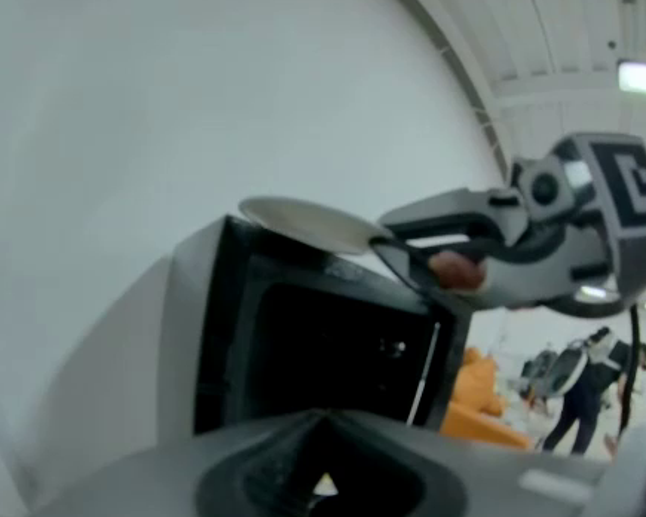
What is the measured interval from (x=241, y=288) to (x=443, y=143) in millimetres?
1343

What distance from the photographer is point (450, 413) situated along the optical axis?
966 millimetres

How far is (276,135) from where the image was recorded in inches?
19.97

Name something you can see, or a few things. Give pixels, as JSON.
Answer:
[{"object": "person", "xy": [581, 388]}, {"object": "plate", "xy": [306, 222]}]

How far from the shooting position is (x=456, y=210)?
0.444ft

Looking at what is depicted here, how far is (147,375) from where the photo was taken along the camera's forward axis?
33.0 cm

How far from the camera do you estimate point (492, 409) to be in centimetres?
110.2

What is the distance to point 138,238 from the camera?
34.0 centimetres

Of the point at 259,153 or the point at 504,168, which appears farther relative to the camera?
the point at 504,168

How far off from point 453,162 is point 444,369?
1.253m

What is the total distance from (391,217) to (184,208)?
1.287 ft

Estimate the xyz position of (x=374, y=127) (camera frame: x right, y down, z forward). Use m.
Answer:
(0.175, -0.457, 0.731)

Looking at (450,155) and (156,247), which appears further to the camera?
(450,155)

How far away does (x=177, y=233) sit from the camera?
383mm

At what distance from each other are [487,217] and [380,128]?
30.15 inches

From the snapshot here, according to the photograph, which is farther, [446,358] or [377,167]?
[377,167]

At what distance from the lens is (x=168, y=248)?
0.374 m

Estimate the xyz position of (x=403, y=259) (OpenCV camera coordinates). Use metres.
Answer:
(0.050, 0.000, 0.136)
